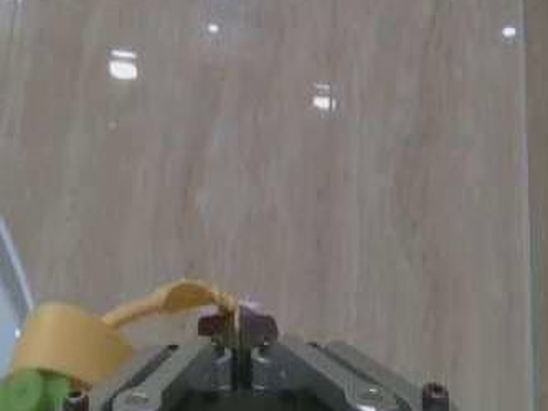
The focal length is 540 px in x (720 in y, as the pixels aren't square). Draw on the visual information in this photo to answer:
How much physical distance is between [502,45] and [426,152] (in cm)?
11.5

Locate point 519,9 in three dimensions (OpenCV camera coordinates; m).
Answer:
(0.239, -0.146, 0.541)

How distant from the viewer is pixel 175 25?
1.606 ft

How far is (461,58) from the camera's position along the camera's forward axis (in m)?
0.528

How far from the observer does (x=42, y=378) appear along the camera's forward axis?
15.6cm

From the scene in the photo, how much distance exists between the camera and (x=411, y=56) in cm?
52.2

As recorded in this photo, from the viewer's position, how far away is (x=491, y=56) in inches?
20.98

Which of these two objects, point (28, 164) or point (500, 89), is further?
point (500, 89)

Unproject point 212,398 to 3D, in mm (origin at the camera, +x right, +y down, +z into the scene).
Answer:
(-17, 39, 145)

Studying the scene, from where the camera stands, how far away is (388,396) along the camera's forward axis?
0.139 m

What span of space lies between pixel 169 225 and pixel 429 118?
10.10 inches

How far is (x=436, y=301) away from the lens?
50.0cm

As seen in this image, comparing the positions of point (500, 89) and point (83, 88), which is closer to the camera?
point (83, 88)

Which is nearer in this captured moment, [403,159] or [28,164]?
[28,164]

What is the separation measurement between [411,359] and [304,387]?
14.32 inches

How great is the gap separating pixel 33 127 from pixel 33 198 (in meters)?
0.049

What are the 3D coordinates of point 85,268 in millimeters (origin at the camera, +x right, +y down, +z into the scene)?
(-167, 41, 454)

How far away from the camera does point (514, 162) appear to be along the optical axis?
1.722ft

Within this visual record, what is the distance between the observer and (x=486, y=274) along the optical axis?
51.0 cm

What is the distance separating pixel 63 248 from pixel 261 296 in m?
0.178
